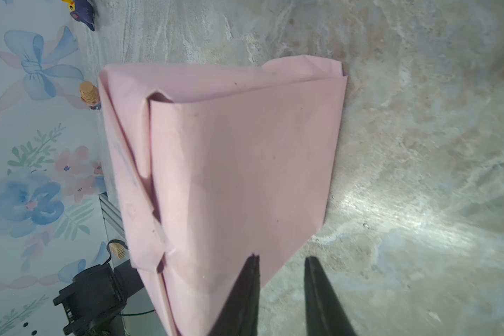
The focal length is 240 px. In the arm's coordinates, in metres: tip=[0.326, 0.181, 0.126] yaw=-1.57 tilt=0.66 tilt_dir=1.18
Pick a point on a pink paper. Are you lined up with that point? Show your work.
Pink paper: at (223, 137)
Going straight down, the gripper lands at: (373, 175)
Offset right in the image ≈ -0.035 m
Offset up in the image ≈ 0.046 m
Image right, in the arm's axes = (cos(yaw), sin(yaw)) = (cos(-1.57), sin(-1.57)) = (0.001, -1.000)
Image up, in the arm's axes = (-sin(yaw), cos(yaw)) = (1.000, 0.001)
Move = offset right * image right + offset up * image up = -0.035 * (0.001, -1.000) + 0.046 * (1.000, 0.001) = (0.046, 0.035) m
Goal = tip + move = (0.326, 0.181) + (0.046, 0.035) = (0.372, 0.216) m
Distance to move = sqrt(0.046^2 + 0.035^2) = 0.058 m
Lined up (within 0.02 m)? 0.058 >= 0.02, so no
